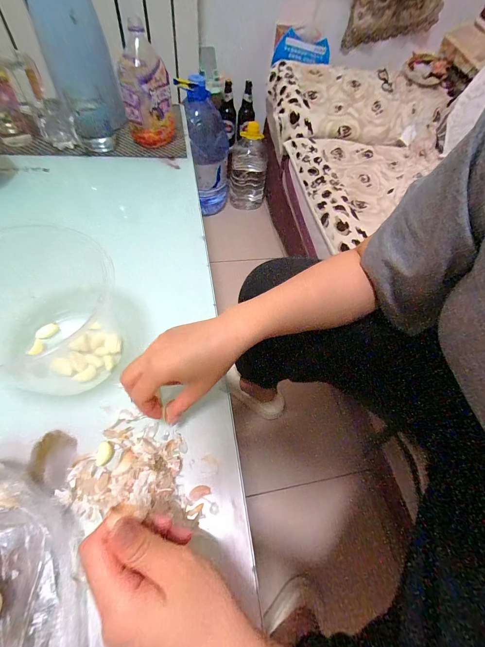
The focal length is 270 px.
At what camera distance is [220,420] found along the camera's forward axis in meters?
0.324

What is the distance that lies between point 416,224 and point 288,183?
83.3cm

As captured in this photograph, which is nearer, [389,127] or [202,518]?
[202,518]

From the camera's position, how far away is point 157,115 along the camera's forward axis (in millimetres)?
596

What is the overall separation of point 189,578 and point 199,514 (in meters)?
0.109

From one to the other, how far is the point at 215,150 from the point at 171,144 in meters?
0.572

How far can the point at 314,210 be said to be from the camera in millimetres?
723

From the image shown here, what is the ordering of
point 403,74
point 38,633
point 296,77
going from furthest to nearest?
1. point 403,74
2. point 296,77
3. point 38,633

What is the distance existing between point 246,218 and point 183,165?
0.794 m

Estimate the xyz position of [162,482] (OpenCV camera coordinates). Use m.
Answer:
(-0.081, 0.161, 0.273)

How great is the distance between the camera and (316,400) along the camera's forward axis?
797 mm

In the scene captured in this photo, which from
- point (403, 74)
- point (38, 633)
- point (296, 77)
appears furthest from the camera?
point (403, 74)

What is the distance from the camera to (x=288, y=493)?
690mm

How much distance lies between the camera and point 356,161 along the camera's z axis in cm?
85.2

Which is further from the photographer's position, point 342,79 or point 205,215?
point 205,215

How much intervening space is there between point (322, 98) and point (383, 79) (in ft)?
0.964

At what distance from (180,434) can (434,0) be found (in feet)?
5.568

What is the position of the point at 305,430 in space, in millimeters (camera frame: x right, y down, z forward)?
(182, 306, 773)

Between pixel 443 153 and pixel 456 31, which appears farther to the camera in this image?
pixel 456 31

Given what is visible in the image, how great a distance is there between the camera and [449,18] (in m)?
1.048

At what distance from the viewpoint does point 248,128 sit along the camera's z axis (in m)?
1.135

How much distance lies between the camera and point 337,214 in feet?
2.270

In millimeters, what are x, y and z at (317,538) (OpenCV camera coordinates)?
(176, 506, 636)
